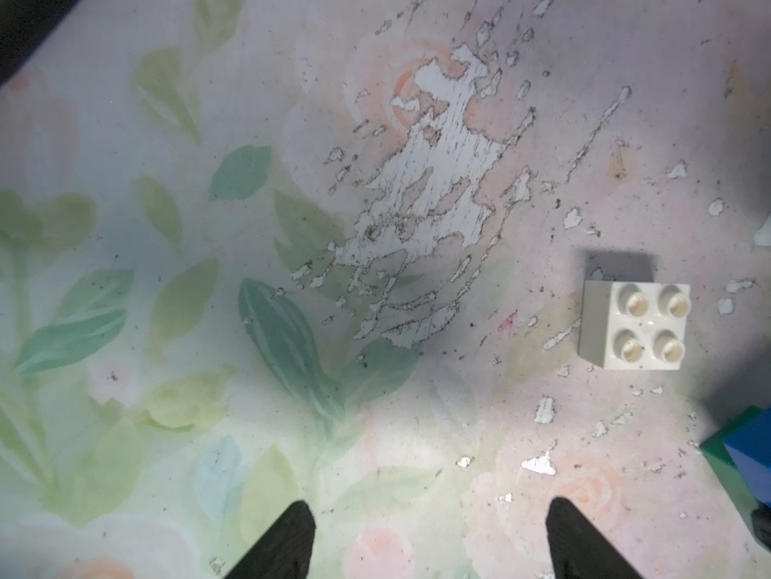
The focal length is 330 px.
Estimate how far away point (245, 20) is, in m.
0.119
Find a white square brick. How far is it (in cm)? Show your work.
Pixel: (633, 315)
Endpoints: (633, 369), (636, 283)
Span in the image = sqrt((636 - 633)^2 + (369 - 283)^2) = 86 px
Physical span: about 3.1 cm
Distance = focal length * physical span / span in the image = 330 * 3.1 / 86 = 11.9 cm
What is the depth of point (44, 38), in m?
0.115
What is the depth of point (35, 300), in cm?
12.6
